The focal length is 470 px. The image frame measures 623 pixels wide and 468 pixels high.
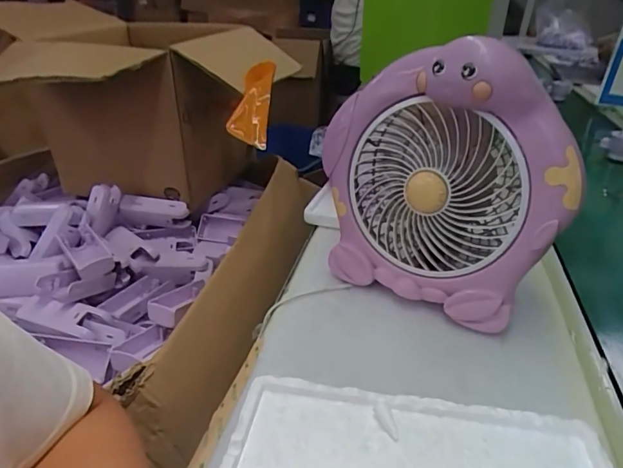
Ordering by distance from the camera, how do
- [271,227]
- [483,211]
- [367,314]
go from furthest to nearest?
[271,227] > [367,314] > [483,211]

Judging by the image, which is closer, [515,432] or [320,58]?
[515,432]

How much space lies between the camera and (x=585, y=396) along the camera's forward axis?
0.42 m

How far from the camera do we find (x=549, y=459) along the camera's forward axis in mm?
346

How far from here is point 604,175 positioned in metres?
1.06

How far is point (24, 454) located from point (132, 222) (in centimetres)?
52.2

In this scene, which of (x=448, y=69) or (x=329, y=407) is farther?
(x=448, y=69)

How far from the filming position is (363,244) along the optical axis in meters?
0.53

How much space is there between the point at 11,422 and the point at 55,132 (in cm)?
66.6

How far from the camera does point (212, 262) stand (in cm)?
71.5

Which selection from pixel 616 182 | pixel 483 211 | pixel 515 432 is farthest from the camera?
pixel 616 182

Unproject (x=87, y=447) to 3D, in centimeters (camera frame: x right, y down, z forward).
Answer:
(-13.6, 12.9, 28.2)

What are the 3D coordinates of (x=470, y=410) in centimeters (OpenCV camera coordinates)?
(12.8, 14.3, 37.7)

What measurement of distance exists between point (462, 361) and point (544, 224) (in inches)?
6.14

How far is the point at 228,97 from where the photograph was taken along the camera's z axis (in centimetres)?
65.7

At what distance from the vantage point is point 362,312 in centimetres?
52.4

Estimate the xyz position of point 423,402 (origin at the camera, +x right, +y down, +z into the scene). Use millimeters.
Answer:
(91, 138, 382)

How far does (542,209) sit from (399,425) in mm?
231

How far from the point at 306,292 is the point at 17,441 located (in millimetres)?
327

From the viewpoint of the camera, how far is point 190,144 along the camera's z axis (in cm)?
70.0

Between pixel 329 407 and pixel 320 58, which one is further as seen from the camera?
pixel 320 58

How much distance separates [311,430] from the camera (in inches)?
14.37

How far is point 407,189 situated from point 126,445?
1.106 ft
